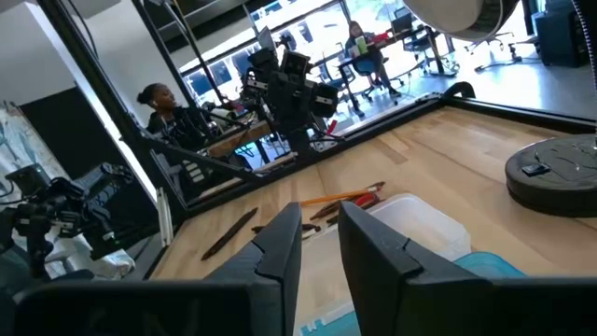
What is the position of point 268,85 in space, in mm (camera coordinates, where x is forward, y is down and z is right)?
(572, -154, -55)

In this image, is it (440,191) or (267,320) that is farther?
(440,191)

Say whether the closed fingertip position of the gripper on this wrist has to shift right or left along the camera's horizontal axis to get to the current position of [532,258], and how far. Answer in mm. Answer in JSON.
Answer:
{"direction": "right", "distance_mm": 201}

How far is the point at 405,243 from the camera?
7.3 centimetres

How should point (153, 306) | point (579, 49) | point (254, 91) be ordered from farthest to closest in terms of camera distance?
point (579, 49) → point (254, 91) → point (153, 306)

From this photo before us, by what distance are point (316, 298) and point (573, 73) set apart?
3.286 metres

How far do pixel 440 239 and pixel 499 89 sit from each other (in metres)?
3.200

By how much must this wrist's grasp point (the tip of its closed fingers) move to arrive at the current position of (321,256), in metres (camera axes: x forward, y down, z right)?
(0.290, 0.098, 0.021)

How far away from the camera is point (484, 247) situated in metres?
0.303

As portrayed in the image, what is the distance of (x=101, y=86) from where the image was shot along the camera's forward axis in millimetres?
660

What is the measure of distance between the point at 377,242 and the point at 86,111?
3247 mm

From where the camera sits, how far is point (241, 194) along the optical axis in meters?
0.749

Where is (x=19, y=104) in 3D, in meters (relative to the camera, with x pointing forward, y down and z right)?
(2.711, -0.569, -2.511)

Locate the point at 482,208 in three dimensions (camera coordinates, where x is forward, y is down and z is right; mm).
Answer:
(354, 49, 218)

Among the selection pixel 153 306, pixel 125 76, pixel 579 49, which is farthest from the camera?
pixel 125 76

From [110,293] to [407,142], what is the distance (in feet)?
2.094

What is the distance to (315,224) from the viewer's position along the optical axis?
48.2 cm

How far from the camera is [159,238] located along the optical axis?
710 millimetres

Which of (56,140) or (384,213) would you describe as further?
(56,140)

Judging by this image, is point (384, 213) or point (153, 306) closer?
point (153, 306)

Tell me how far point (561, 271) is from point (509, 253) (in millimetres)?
40

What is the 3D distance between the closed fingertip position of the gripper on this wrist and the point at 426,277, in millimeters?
53

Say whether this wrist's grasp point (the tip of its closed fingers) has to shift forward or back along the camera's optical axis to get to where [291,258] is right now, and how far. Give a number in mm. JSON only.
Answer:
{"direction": "back", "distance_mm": 40}

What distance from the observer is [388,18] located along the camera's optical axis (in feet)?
12.071

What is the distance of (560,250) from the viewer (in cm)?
26.6

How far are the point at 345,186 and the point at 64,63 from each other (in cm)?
332.2

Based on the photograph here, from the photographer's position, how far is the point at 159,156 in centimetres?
73.5
